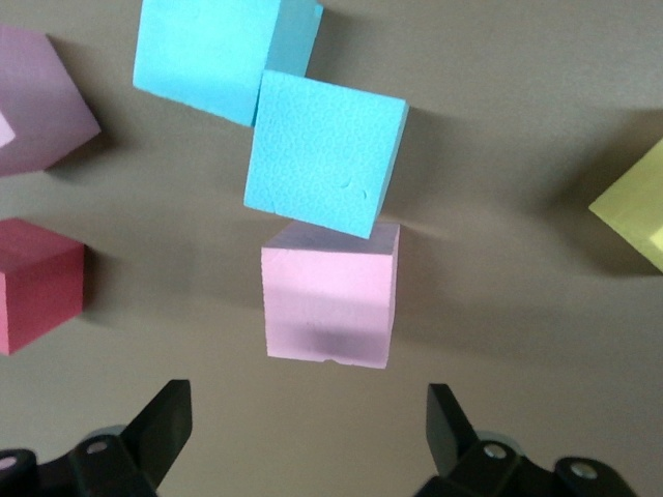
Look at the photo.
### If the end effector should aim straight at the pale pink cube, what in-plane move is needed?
0.8 cm to the right; 3.4 cm up.

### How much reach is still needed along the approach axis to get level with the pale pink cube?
3.1 cm.

